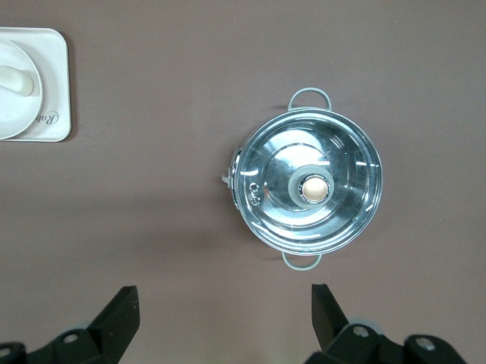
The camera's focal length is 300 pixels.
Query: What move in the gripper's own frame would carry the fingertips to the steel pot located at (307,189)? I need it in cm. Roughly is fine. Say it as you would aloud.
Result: Right by ten centimetres, then up by two centimetres, then forward by twenty-six centimetres
